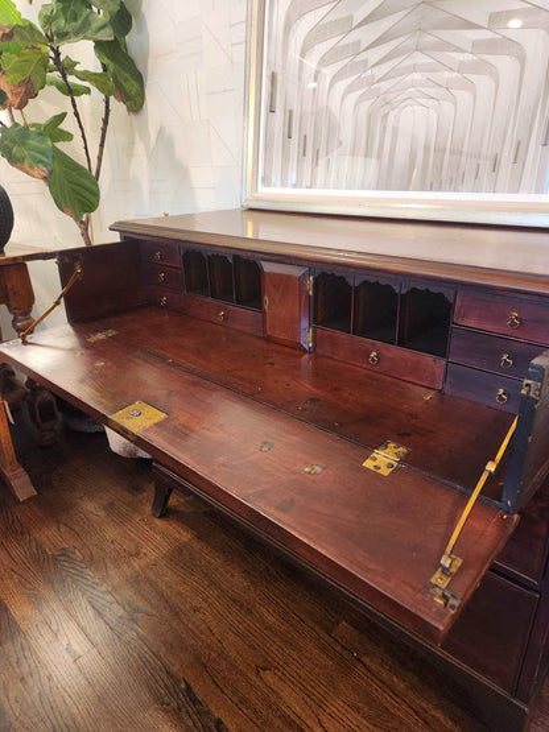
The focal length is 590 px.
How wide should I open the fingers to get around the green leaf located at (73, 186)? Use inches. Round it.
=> 6 in.
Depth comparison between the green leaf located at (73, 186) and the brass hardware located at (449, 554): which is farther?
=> The green leaf.
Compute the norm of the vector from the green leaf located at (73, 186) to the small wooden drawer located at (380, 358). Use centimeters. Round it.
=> 128 cm.
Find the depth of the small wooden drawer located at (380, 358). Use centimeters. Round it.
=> 120 cm.
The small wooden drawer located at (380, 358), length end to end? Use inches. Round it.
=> 11 in.
